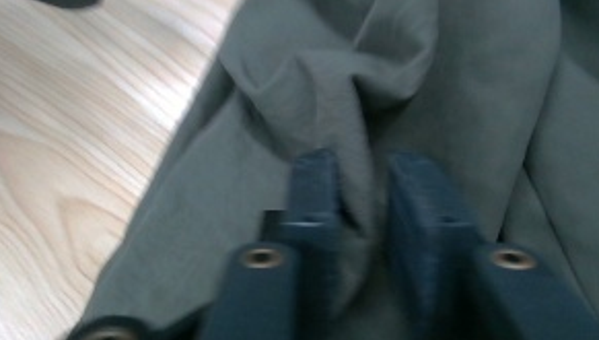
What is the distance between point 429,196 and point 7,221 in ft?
0.536

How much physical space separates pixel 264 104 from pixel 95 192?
0.269 feet

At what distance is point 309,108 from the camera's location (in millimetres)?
125

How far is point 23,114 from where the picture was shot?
0.197 m

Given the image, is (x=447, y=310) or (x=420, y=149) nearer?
(x=447, y=310)

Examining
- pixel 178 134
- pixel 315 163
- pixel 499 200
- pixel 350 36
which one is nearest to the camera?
pixel 315 163

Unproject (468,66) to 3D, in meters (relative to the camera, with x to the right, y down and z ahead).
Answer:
(0.050, -0.031, 0.129)

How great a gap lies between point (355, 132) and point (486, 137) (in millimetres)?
42

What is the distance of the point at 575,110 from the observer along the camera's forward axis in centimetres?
14.1

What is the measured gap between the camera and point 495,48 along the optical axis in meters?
0.130

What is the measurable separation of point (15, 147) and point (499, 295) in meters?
0.196

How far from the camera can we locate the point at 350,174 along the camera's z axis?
105mm

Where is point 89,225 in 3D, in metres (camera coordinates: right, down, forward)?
(-0.077, 0.020, 0.167)

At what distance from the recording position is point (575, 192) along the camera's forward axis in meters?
0.122

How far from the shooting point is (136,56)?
203mm

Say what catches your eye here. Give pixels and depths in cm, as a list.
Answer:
- cloth (503, 46): 13.0 cm

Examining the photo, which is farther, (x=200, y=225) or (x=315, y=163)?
(x=200, y=225)

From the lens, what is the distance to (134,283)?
12.3cm
